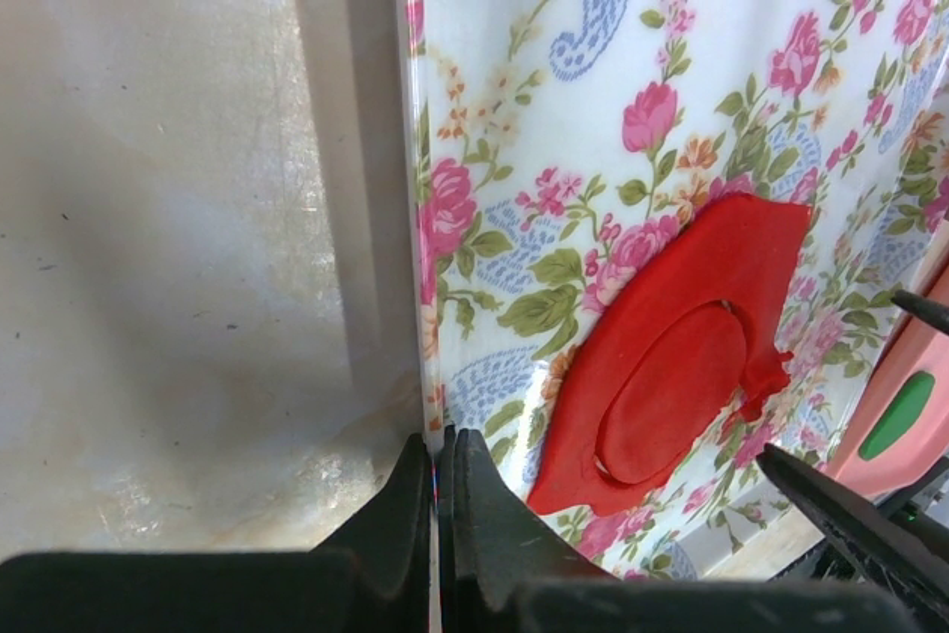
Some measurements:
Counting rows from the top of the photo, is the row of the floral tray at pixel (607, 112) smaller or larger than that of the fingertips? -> Smaller.
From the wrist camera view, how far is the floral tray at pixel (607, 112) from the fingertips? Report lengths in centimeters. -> 7.8cm.
